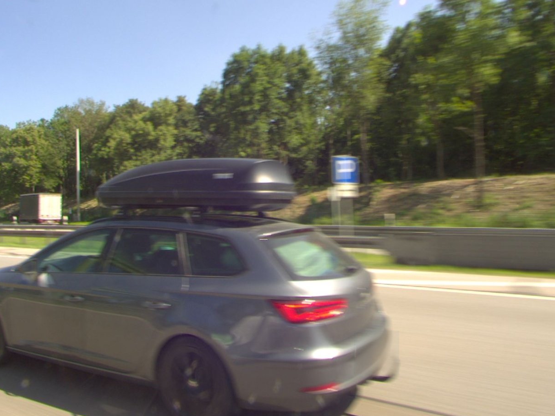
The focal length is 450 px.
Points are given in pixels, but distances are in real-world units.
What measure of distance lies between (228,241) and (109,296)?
110cm

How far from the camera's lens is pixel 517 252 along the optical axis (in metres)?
11.0

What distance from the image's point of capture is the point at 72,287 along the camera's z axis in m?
3.65

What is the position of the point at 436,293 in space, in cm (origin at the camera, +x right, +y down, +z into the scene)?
(288, 150, 833)

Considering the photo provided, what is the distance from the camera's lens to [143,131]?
46819 millimetres

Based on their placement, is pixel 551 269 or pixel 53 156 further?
pixel 53 156

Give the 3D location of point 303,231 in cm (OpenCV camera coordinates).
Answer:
(16, 14, 290)

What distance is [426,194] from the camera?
32.9m

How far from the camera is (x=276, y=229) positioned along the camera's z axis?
2996 millimetres

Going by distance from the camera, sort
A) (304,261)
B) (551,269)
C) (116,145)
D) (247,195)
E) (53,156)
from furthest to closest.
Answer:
(53,156)
(116,145)
(551,269)
(247,195)
(304,261)

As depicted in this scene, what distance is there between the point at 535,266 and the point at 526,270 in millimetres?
549

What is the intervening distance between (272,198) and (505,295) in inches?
262

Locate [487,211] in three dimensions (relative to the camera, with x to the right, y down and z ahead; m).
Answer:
(12.22, 0.22, 26.92)

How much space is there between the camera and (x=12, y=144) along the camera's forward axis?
7011 cm

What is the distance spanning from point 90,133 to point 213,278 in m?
76.2

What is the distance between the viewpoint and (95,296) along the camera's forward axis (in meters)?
3.48

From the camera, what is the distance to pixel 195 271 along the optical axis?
10.3 feet

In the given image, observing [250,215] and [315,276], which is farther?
[250,215]

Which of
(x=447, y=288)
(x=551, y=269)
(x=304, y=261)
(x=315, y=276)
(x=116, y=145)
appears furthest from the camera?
(x=116, y=145)

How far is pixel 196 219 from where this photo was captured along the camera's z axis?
3.37m

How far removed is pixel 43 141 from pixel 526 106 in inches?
2672

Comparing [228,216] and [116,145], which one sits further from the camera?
[116,145]

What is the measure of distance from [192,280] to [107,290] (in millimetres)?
780
